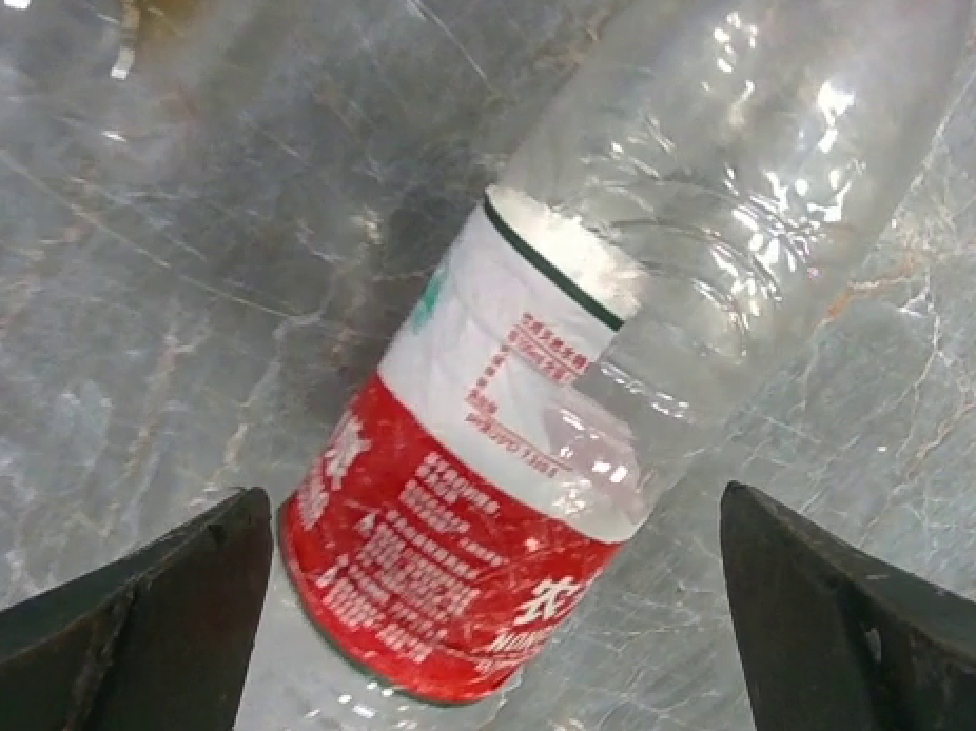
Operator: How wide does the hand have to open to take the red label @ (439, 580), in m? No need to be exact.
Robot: 0.06 m
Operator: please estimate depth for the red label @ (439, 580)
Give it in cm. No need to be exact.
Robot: 15 cm
